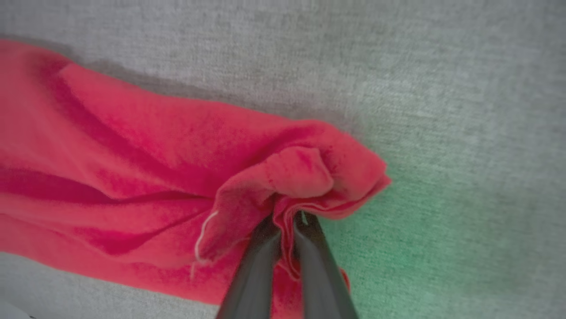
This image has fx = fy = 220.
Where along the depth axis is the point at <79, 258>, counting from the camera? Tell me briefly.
The point at <79, 258> sits 10.6 cm from the camera.
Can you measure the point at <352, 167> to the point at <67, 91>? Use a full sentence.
Going straight from the point at <352, 167> to the point at <67, 91> covers 11.1 cm.
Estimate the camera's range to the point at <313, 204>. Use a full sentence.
The z-distance from the camera to the point at <313, 204> is 7.6 cm.
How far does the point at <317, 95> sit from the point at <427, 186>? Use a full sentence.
Measured point to point, the point at <427, 186> and the point at <317, 95> are 5.3 cm apart.
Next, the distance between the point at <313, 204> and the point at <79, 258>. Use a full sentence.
The direct distance between the point at <313, 204> and the point at <79, 258> works out to 12.3 cm.
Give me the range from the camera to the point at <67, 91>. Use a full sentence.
The distance from the camera to the point at <67, 91> is 8.1 cm.
